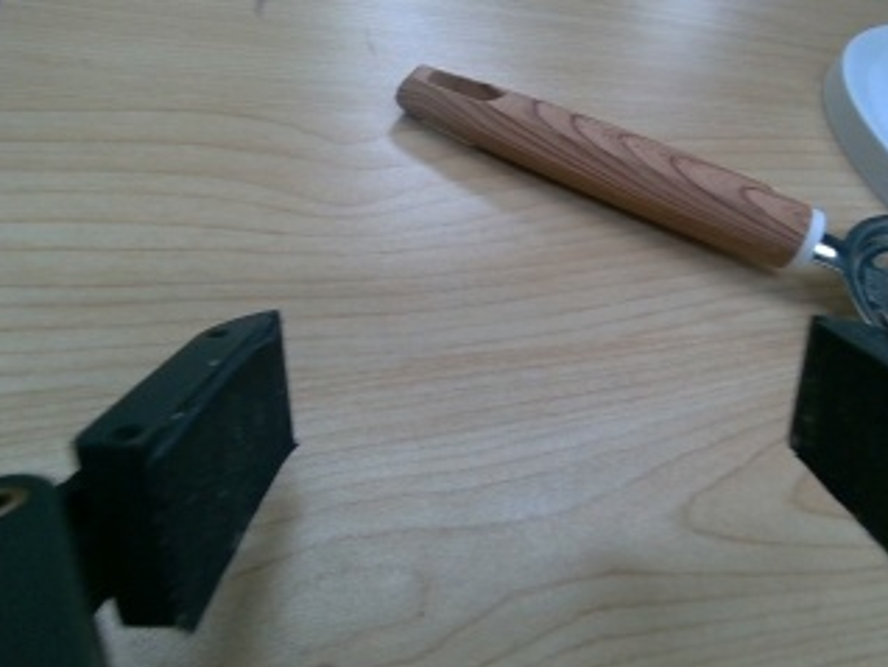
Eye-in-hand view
1. What depth would a depth sensor at the camera report for the wooden handle in metres? A rough figure will do.
0.16m
2. How wide is the wooden handle from the gripper's point of view in metres? A rough figure will do.
0.02m
3. Roughly how long would you say the wooden handle is in metres? A rough figure will do.
0.12m
